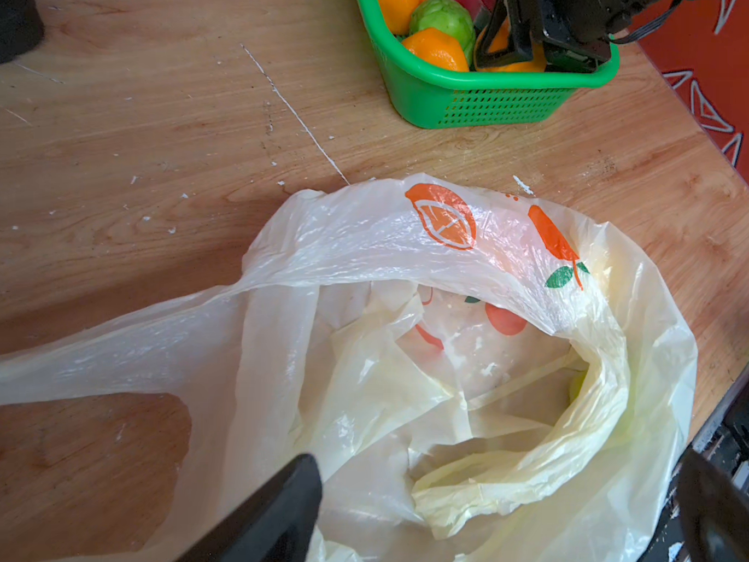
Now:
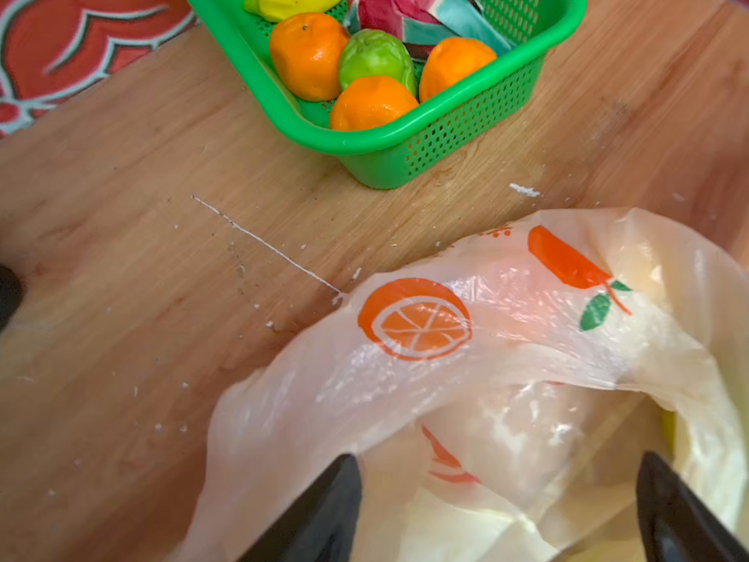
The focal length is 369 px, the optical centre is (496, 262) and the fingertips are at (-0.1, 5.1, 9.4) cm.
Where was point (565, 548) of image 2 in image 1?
[478, 438]
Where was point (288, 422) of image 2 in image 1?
[348, 231]
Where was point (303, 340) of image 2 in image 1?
[369, 185]
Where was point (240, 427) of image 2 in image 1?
[315, 215]
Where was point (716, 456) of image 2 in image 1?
[613, 386]
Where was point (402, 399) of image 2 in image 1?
[423, 260]
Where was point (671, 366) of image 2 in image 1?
[597, 333]
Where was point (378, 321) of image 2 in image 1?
[418, 204]
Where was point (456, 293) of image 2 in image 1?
[473, 216]
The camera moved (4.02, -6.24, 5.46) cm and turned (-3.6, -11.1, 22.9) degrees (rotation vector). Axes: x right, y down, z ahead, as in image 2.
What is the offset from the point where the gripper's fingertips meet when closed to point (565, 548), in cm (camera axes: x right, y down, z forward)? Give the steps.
In image 1: (478, 438)
Lens distortion: small
Without the rotation = (478, 438) rotated by (3.6, 11.1, -22.9) degrees = (613, 394)
Shift in y = 394 - 548 = -154 px
Pixels from centre = 394 - 262 = 132 px
Depth = (focal length × move down - pixels from centre × move ahead) / shift = (369 × (-6.24) - 132 × 5.46) / (-154) = (-2302.56 - 720.72) / (-154) = -3023.28 / (-154) = 19.6 cm
Right of the camera ≈ 3.7 cm
Down from the camera ≈ 14.2 cm
Offset = (right, down, depth) - fingertips = (3.7, 14.2, 19.6) - (-0.1, 5.1, 9.4) = (3.8, 9.1, 10.2) cm
Would closing now pinch that exact spot? no
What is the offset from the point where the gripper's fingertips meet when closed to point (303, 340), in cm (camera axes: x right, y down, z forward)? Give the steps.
In image 1: (369, 185)
Lens distortion: small, but non-square pixels can throw off triangulation
Estimated depth ≈ 16.4 cm
Right of the camera ≈ -8.6 cm
Down from the camera ≈ 3.3 cm
Offset = (right, down, depth) - fingertips = (-8.6, 3.3, 16.4) - (-0.1, 5.1, 9.4) = (-8.5, -1.8, 7.0) cm
Would closing now pinch that exact spot? no
